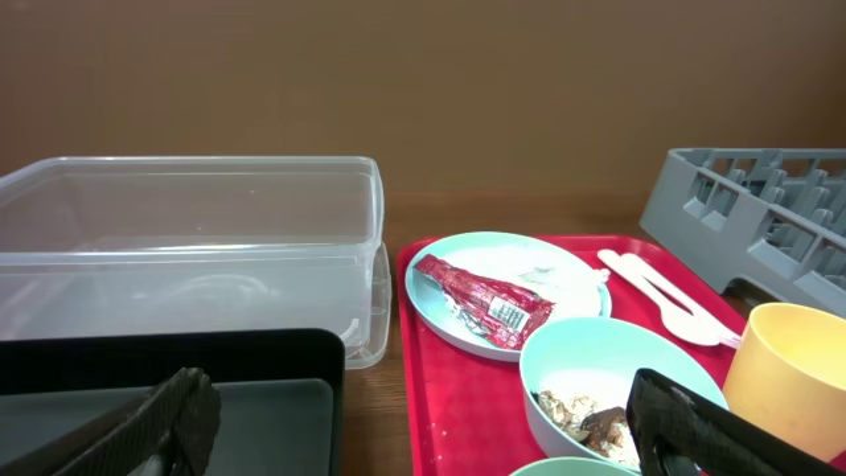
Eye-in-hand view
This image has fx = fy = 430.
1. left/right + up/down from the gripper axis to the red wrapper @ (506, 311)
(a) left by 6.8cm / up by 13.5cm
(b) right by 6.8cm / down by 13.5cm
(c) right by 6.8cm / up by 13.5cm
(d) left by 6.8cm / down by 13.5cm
(b)
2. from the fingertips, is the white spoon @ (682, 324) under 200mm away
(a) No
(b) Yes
(a)
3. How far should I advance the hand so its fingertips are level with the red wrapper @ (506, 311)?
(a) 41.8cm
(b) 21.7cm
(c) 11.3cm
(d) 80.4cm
(b)
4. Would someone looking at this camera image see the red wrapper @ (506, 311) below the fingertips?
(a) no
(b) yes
(a)
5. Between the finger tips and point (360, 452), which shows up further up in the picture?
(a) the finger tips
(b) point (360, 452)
(a)
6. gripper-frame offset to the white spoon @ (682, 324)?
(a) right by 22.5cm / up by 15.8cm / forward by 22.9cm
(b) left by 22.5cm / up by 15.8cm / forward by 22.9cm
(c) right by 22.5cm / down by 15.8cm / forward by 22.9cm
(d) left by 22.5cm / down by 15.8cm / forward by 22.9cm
(c)
